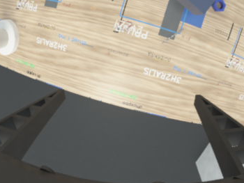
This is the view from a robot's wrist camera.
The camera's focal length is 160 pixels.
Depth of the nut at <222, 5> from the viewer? 24.7 centimeters
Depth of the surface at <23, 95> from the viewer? 119.5 centimeters
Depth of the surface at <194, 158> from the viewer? 130.4 centimeters
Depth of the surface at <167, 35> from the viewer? 29.8 centimeters
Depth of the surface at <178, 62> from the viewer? 32.0 centimeters
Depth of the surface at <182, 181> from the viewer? 147.8 centimeters
